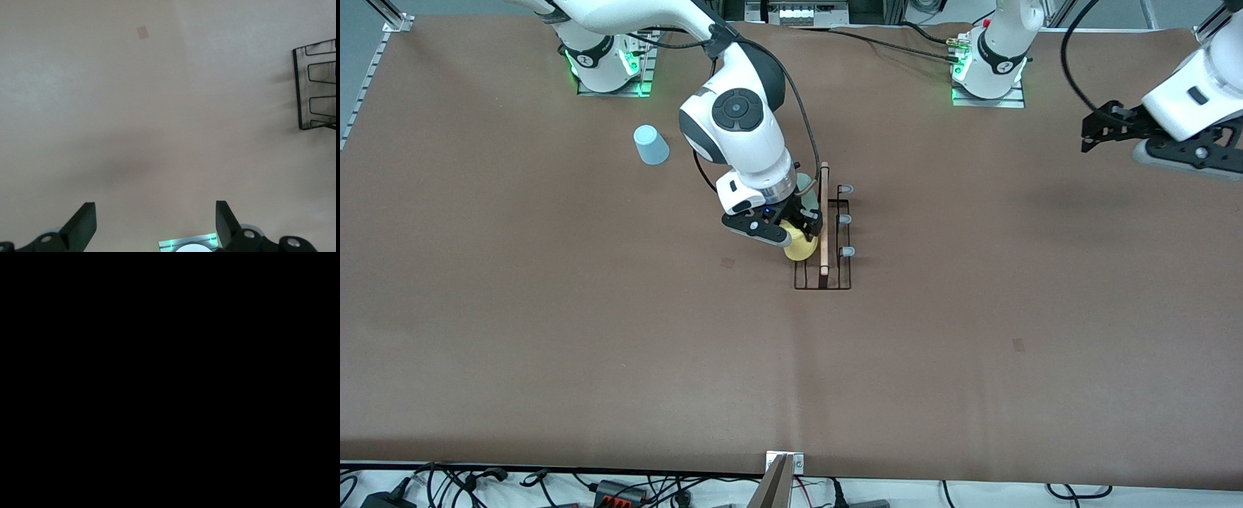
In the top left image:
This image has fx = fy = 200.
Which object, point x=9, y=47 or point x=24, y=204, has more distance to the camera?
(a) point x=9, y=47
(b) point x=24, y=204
(b) point x=24, y=204
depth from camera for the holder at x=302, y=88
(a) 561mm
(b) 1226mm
(a) 561mm
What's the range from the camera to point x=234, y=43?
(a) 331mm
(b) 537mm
(b) 537mm
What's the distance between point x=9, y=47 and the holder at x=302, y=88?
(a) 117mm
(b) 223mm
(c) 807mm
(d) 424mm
(c) 807mm
